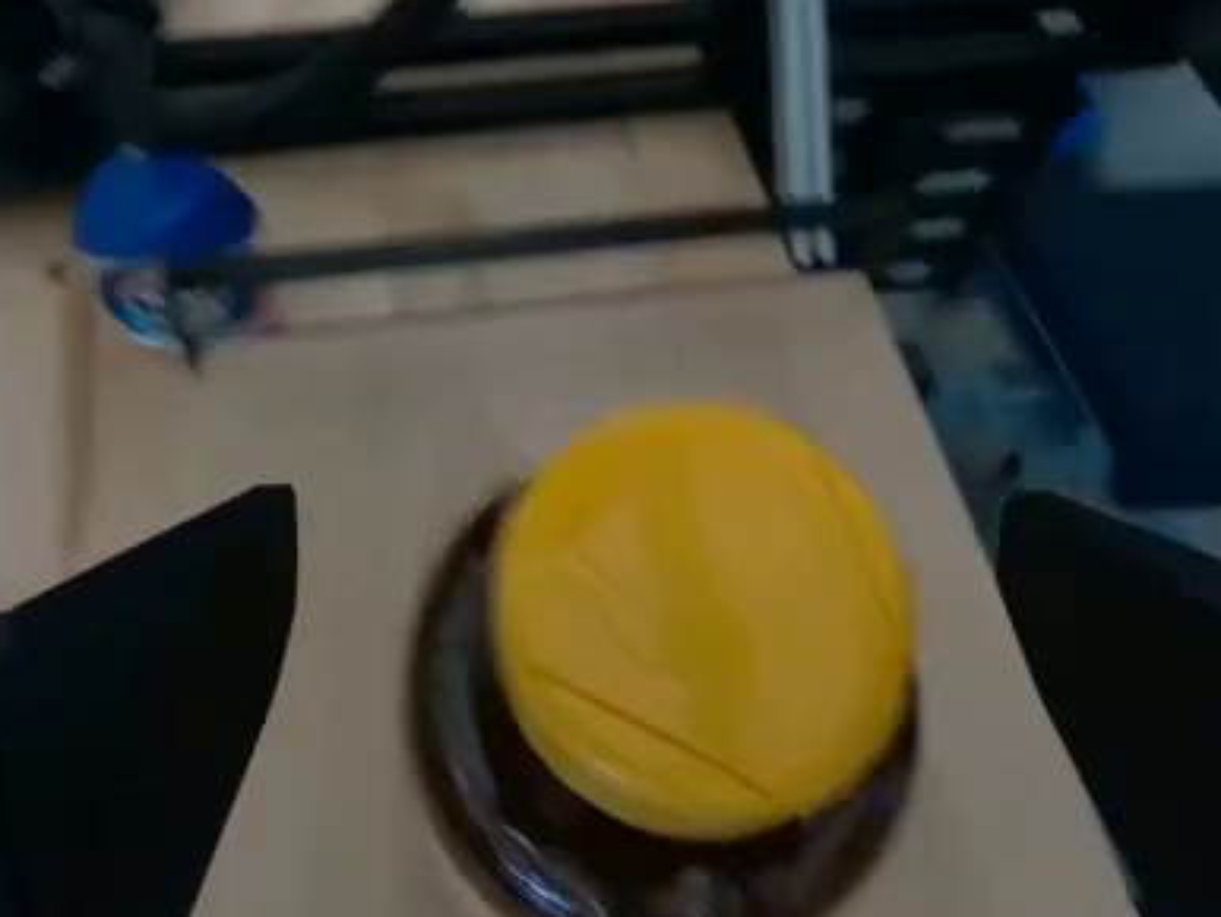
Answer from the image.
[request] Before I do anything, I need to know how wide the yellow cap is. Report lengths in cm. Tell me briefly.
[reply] Around 4.8cm across.
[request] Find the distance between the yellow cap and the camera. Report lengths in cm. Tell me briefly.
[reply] I'd say 11.5cm.
